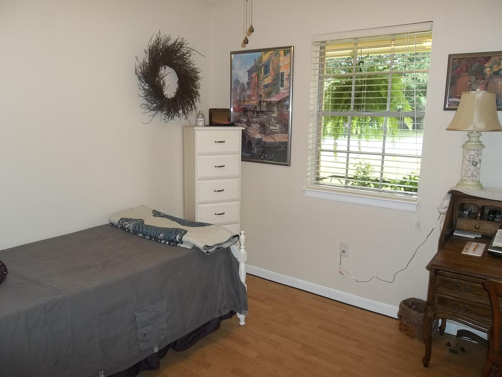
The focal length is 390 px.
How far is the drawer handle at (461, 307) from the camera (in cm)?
215.6
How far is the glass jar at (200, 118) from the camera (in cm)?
310.5
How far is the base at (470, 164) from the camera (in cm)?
223.8
